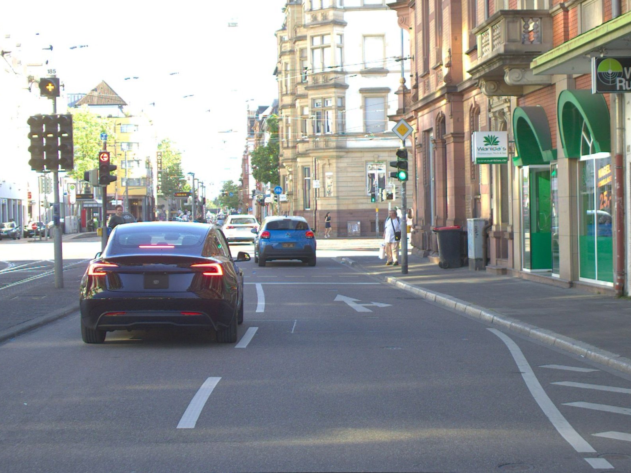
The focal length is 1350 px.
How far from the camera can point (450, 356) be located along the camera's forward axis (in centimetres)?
1479

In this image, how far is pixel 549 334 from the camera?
664 inches

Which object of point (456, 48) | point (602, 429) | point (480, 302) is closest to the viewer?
point (602, 429)

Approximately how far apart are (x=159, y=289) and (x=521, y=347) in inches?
168

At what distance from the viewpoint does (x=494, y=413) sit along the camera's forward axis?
1050cm

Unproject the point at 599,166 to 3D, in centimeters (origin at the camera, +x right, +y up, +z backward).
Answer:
(524, 129, -2487)

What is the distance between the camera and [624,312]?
63.6 ft

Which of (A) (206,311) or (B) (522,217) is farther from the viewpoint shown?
(B) (522,217)

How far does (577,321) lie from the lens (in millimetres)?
18457

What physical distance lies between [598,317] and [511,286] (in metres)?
7.92

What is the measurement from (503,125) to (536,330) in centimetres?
1543

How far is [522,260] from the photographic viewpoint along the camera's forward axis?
30428 mm

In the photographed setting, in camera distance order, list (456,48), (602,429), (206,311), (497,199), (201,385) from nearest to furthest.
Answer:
1. (602,429)
2. (201,385)
3. (206,311)
4. (497,199)
5. (456,48)

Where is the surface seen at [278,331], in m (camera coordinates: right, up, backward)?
(-0.50, -1.26, -18.08)

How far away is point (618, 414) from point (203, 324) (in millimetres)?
5907

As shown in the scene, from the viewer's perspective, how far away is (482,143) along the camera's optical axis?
35.5 metres

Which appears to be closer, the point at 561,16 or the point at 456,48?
the point at 561,16

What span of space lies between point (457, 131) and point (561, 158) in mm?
13098

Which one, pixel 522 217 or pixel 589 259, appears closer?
pixel 589 259

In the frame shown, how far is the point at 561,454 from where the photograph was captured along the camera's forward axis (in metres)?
8.63

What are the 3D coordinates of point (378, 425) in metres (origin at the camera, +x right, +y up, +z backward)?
(0.46, -1.39, -9.98)

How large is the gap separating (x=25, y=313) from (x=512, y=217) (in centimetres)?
1502

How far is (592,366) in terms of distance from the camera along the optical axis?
1381 cm
